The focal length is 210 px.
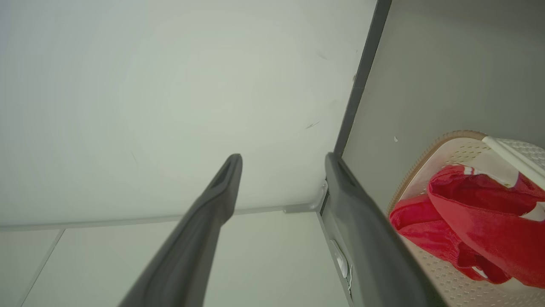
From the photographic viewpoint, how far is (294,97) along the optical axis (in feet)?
2.370

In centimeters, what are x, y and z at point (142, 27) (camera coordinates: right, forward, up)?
(-33.1, 52.5, 31.6)

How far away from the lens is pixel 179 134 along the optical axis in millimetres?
745

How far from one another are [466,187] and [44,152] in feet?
3.794

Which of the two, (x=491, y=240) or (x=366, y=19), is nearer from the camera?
(x=491, y=240)

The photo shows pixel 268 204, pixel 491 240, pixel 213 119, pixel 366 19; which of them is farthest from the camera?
pixel 268 204

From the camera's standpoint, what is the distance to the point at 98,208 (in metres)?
0.914

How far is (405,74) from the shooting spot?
0.567m

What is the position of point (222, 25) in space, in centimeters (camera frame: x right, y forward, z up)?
(-13.4, 55.5, 33.4)

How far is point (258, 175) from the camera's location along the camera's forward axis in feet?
3.051

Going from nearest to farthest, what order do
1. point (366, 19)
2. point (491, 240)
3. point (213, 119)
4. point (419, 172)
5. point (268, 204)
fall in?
point (491, 240) → point (419, 172) → point (366, 19) → point (213, 119) → point (268, 204)

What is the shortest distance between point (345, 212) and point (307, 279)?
89.7cm

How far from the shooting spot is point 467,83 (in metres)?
0.412

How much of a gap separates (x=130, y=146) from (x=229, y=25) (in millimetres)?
537

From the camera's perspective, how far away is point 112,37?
53.1 cm

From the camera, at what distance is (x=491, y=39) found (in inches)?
14.31

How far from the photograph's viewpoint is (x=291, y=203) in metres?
1.092

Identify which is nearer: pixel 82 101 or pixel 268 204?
pixel 82 101

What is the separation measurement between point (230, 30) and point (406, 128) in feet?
1.784

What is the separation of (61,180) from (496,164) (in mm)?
1238

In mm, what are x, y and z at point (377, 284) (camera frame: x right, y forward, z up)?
(30, 59, -38)

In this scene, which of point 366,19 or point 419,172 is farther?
point 366,19

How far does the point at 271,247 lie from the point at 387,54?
84.1cm
